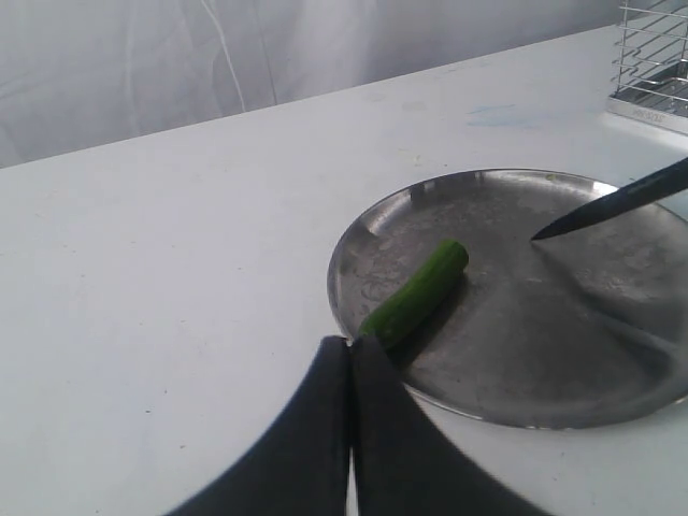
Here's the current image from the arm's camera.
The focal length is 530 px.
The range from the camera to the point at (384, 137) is 0.595 meters.
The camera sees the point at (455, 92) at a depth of 0.677 meters.
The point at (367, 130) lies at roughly 0.619 meters from the camera.
